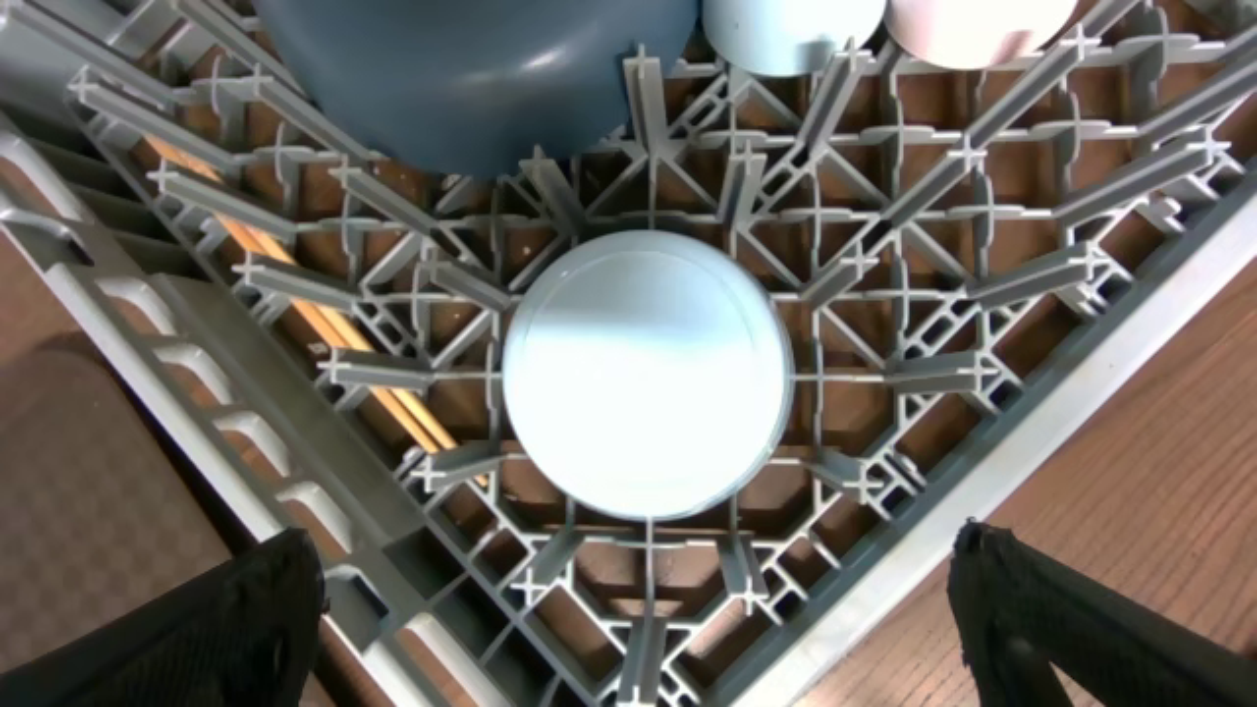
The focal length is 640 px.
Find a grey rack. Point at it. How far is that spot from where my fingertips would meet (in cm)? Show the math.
Where the fingertips would meet: at (621, 584), depth ~ 9.5 cm
Grey rack: at (124, 244), depth ~ 28.9 cm
Forward = object depth - fingertip depth = 28.9 - 9.5 = 19.4 cm
Right of the fingertips ~ -22.8 cm
Down from the fingertips ~ -8.4 cm
Straight-line distance = sqrt(forward**2 + right**2 + down**2) = sqrt(19.4**2 + (-22.8)**2 + (-8.4)**2) = 31.1 cm
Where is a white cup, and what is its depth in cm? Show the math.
Position in the image: (778, 38)
Edge pixels: (708, 38), (869, 38)
Span in pixels = 869 - 708 = 161 px
True span ~ 6.4 cm
Depth = focal length * true span / span in pixels = 640 * 6.4 / 161 = 25.4 cm
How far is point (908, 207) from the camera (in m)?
0.272
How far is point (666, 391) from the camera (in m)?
0.219
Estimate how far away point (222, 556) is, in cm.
32.7
